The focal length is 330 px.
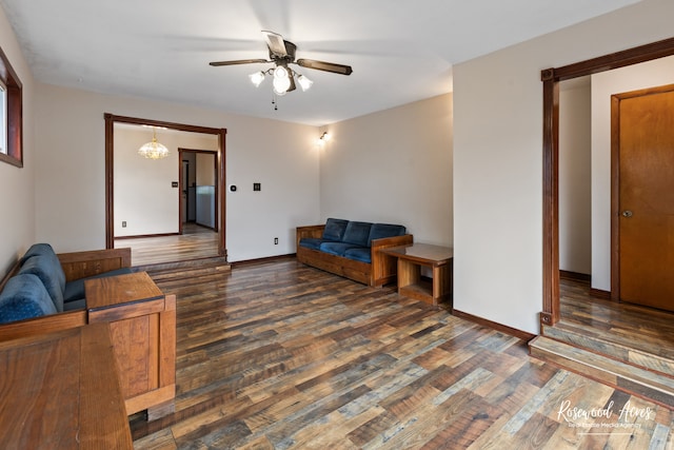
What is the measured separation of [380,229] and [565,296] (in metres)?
2.39

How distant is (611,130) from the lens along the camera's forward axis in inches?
133

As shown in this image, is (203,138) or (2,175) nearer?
(2,175)

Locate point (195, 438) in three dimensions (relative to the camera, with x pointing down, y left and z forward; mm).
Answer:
(1100, 729, 1678)

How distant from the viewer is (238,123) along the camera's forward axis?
5.48m

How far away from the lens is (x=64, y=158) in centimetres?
409

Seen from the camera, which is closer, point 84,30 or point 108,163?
point 84,30

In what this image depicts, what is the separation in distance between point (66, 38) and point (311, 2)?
2181 millimetres

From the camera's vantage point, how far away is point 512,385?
7.07 ft

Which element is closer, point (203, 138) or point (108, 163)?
point (108, 163)

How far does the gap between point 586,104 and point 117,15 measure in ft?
16.4

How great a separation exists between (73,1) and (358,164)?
13.3 ft

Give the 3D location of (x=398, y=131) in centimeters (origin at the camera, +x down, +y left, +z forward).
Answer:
(-141, -93, 490)

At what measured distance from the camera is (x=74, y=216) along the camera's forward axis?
13.7 ft

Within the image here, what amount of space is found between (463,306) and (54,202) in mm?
4962

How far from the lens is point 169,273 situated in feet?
15.8

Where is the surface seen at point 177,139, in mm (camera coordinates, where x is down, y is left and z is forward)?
(-2129, 3983, 8141)

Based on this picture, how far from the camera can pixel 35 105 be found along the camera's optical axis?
3.86 m

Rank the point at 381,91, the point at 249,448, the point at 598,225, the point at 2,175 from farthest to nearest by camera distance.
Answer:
the point at 381,91, the point at 598,225, the point at 2,175, the point at 249,448

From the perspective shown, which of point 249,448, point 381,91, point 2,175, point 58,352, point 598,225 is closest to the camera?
point 58,352

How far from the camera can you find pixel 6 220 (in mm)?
2408

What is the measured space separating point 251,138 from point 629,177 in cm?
511

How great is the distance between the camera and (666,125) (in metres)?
3.03
